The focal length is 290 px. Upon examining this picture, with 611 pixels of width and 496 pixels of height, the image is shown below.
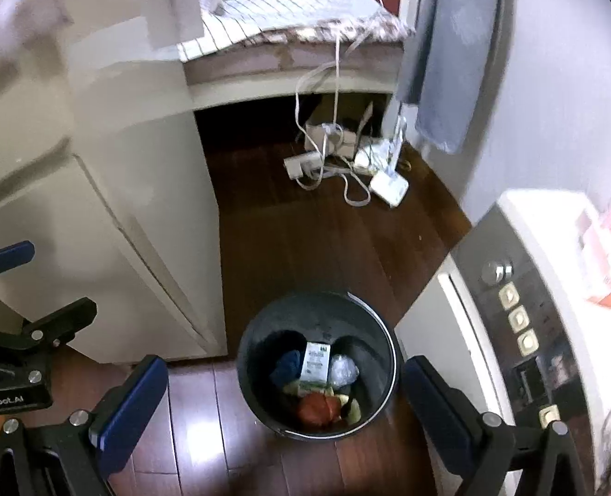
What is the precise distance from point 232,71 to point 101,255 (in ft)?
2.497

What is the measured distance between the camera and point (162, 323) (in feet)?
1.291

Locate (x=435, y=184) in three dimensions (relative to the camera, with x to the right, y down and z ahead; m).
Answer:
(0.465, -0.233, 0.924)

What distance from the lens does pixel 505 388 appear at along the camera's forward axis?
0.277 meters

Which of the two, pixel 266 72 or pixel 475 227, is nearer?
pixel 475 227

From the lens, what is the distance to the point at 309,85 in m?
0.861

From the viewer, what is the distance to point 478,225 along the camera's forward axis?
0.353 meters

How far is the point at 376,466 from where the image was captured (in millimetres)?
466

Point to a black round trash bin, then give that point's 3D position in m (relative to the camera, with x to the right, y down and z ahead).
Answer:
[378, 341], at (0.123, 0.151, 0.437)

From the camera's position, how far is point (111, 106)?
197 millimetres

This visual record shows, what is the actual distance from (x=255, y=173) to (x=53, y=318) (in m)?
0.967

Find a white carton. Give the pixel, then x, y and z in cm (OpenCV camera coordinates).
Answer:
(314, 360), at (2.2, 23.4, 55.5)

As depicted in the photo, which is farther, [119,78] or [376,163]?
[376,163]

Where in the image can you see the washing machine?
(526,327)

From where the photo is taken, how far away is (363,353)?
50.8 centimetres

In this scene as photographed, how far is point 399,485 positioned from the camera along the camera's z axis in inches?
17.08

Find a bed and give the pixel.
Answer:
[295, 18]

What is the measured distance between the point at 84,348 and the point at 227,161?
856 mm

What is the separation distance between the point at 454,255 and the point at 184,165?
1.642 feet

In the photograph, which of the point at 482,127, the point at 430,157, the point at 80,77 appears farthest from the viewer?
the point at 430,157

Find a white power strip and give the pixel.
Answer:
[304, 163]

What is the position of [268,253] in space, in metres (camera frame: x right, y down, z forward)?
(-0.105, 0.015, 0.796)
